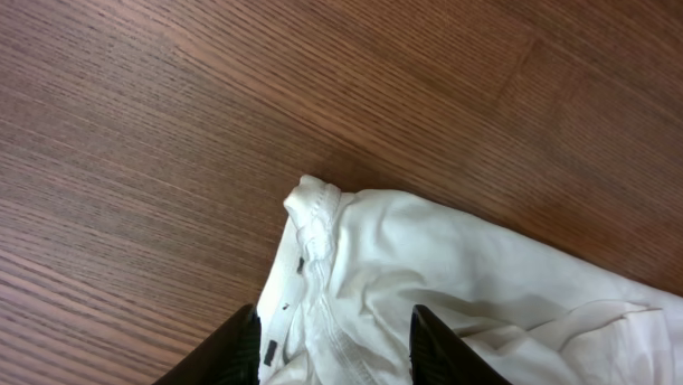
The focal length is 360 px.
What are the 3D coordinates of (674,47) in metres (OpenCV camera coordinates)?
(0.189, -0.082, 0.207)

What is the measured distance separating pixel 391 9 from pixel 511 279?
164 millimetres

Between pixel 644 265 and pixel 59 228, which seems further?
pixel 644 265

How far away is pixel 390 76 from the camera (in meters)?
0.186

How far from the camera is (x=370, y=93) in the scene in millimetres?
186

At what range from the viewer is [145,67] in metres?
0.167

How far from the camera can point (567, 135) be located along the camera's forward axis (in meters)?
0.207

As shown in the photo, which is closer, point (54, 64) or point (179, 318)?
point (54, 64)

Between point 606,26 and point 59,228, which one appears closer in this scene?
point 59,228

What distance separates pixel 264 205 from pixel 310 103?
57mm

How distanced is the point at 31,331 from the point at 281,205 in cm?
14.3

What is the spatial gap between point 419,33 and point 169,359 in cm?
21.9

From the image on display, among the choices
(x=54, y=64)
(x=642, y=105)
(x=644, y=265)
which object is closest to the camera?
(x=54, y=64)

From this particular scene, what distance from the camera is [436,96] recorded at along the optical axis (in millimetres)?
191

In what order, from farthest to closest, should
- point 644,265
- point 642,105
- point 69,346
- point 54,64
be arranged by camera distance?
point 644,265 → point 642,105 → point 69,346 → point 54,64

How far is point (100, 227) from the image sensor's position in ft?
0.583

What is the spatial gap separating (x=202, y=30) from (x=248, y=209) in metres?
0.088

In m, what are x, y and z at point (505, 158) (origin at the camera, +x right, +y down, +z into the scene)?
(0.092, -0.019, 0.204)

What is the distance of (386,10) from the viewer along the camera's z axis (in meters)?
0.179

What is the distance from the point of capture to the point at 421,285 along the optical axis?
7.86 inches

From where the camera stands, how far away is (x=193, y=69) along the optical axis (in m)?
0.171

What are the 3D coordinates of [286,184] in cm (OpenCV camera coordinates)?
(-2.8, -0.4, 18.8)

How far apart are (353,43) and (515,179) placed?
0.388ft
